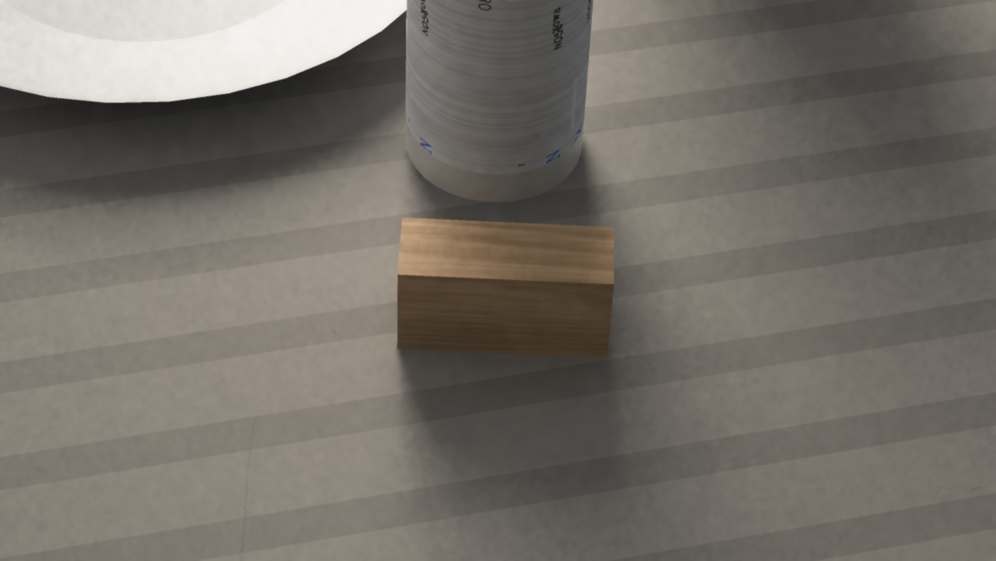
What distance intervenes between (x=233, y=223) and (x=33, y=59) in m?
0.114

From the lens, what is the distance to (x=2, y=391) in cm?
93.7

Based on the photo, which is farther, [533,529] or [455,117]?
[455,117]

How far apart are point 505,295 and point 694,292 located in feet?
0.280

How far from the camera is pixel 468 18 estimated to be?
94.7 cm

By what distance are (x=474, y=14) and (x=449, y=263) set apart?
0.091 metres

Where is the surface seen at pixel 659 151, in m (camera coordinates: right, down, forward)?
(0.064, -0.051, 1.034)

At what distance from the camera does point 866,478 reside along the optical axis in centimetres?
92.3

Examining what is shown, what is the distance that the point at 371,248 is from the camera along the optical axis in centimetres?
99.2

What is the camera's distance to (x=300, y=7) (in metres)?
1.076

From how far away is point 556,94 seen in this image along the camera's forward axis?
981 mm

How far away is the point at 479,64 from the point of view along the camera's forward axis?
961mm

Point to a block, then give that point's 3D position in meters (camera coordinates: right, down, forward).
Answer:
(505, 287), at (0.003, 0.003, 0.932)

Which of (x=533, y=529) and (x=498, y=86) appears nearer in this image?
(x=533, y=529)

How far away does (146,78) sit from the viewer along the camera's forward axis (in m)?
1.030

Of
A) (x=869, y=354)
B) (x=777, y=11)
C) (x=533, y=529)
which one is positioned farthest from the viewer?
(x=777, y=11)

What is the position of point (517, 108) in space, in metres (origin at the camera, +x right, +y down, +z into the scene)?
(0.007, -0.064, 0.977)

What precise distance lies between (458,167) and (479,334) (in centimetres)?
8.2
